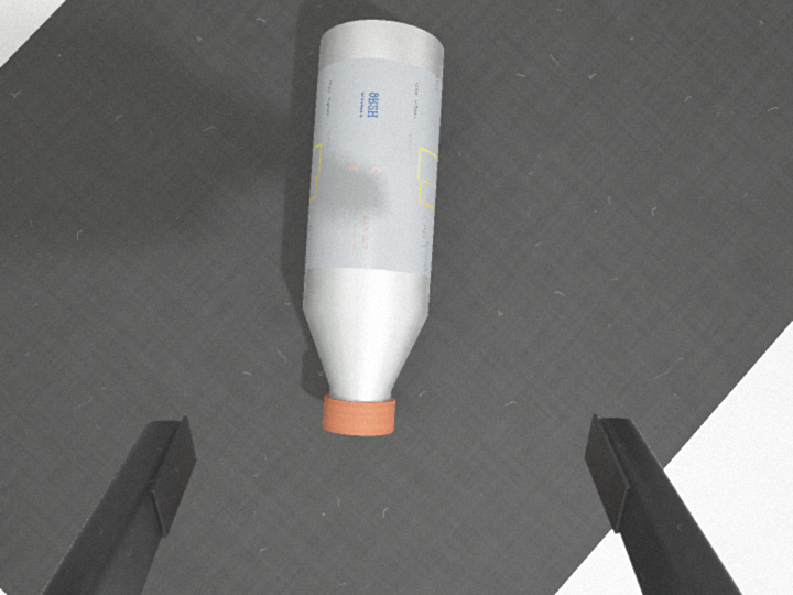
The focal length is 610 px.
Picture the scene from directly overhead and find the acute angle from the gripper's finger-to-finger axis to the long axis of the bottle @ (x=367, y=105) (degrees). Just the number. 86
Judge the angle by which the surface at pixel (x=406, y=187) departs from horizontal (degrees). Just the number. 30
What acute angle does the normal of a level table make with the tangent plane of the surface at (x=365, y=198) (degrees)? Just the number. 84
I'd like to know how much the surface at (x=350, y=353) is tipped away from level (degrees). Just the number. 26
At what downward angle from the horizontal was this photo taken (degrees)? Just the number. 87
